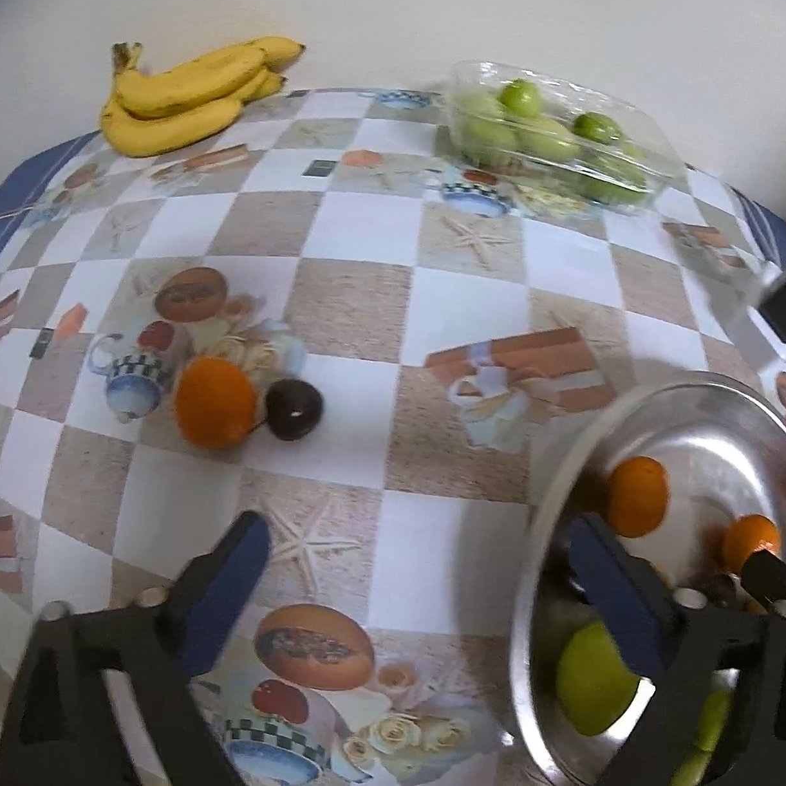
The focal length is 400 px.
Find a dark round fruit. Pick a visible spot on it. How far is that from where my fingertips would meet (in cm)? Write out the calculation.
Where the fingertips would meet: pixel (416, 505), depth: about 13.1 cm
Dark round fruit: pixel (293, 400), depth: about 16.5 cm
Forward = object depth - fingertip depth = 16.5 - 13.1 = 3.4 cm
Right of the fingertips: about -5.3 cm
Down from the fingertips: about -3.6 cm
Total distance = sqrt(forward^2 + right^2 + down^2) = sqrt(3.4^2 + (-5.3)^2 + (-3.6)^2) = 7.3 cm
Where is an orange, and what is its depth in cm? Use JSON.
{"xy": [640, 494], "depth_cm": 14.6}
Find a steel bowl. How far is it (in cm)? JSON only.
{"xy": [729, 456], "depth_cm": 18.2}
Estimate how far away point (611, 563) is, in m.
0.08
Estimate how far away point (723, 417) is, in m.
0.18
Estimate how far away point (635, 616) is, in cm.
6.5
